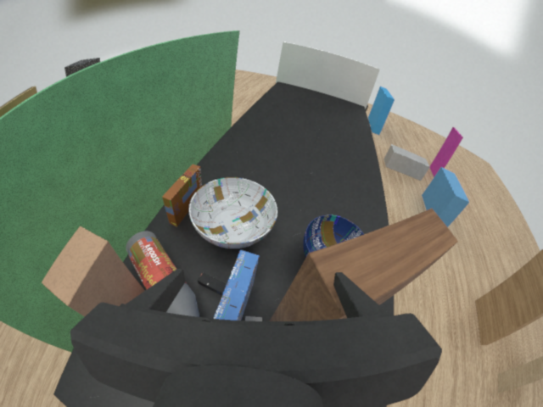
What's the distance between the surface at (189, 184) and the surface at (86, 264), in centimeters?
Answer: roughly 26.9 cm
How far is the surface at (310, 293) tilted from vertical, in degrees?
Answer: roughly 0°
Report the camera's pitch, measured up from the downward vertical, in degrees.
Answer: roughly 44°
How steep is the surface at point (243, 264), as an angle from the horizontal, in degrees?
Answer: roughly 0°
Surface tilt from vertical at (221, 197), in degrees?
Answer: roughly 43°
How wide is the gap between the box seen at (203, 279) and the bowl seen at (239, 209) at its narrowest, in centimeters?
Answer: roughly 5.3 cm
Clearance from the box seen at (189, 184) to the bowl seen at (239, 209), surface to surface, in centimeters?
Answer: roughly 2.2 cm
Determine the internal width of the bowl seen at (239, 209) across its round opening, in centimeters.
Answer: roughly 15.9 cm
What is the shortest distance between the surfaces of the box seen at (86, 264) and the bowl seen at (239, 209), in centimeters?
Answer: roughly 13.2 cm
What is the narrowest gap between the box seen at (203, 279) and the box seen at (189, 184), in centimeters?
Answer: roughly 12.3 cm
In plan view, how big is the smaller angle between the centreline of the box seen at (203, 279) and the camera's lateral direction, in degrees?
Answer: roughly 21°
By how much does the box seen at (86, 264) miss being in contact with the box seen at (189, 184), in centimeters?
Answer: roughly 15.0 cm
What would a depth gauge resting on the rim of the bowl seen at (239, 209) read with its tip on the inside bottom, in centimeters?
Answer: roughly 5.7 cm
